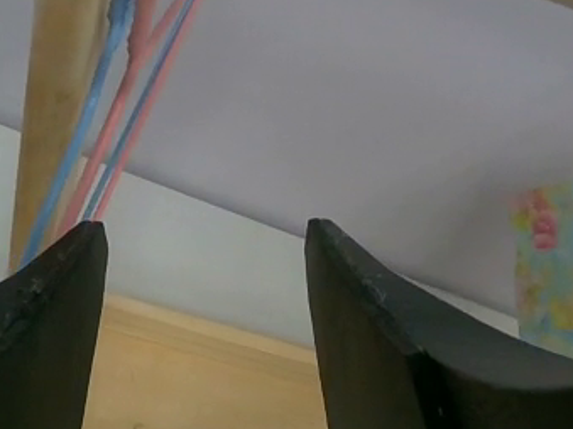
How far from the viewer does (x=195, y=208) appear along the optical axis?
76.9cm

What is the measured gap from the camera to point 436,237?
76.4cm

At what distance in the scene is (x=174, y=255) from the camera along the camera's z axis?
2.378 ft

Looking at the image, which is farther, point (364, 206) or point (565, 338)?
point (364, 206)

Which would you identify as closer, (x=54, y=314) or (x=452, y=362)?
(x=452, y=362)

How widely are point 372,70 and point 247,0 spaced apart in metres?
0.127

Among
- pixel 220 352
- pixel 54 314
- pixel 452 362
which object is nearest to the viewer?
pixel 452 362

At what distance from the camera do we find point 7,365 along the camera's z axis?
0.246 feet

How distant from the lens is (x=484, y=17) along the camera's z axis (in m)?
0.527

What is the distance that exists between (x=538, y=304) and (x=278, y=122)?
11.23 inches

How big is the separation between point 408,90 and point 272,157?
6.59 inches

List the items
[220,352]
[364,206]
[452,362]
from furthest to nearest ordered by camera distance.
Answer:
[364,206] > [220,352] > [452,362]

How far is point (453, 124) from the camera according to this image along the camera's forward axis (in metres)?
0.623

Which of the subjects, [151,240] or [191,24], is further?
[151,240]

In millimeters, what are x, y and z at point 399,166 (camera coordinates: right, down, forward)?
(112, -50, 682)

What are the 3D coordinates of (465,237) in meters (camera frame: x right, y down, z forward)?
(0.194, 0.023, 0.755)

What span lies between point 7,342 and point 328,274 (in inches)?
2.34

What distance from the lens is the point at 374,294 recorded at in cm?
10.1

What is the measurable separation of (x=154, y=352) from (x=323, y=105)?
29.0cm

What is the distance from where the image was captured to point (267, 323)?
727mm

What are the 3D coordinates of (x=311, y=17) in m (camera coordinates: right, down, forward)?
(0.021, -0.167, 0.551)

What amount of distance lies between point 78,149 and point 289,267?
577mm

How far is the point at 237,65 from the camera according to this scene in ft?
1.985
